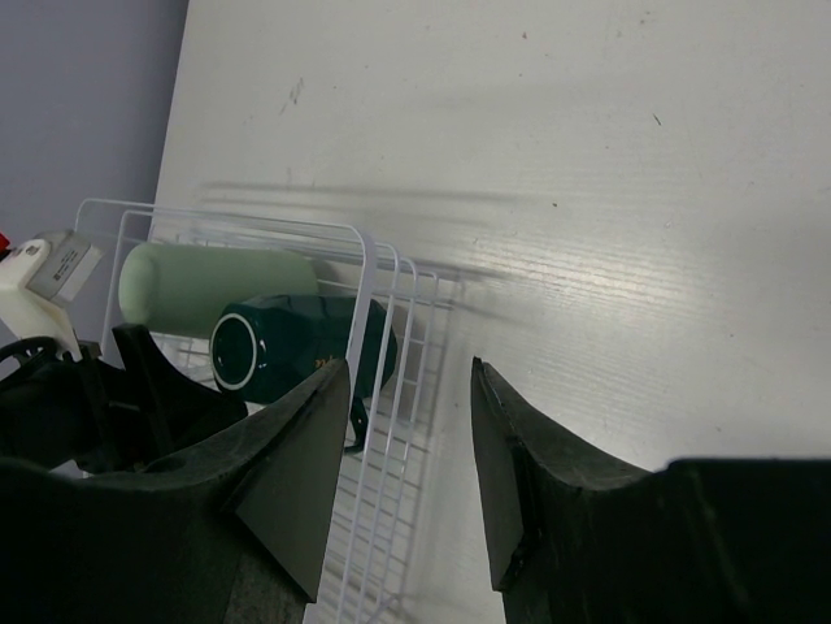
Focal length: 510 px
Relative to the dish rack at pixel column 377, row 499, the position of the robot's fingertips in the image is higher.
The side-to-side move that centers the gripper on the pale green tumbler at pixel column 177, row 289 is 16.3 centimetres to the left.
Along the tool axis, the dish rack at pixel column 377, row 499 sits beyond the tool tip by 6.2 centimetres.
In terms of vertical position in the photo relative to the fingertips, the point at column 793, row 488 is further down.
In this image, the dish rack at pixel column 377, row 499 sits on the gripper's left.
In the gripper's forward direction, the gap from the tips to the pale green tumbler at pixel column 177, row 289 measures 14.5 centimetres.
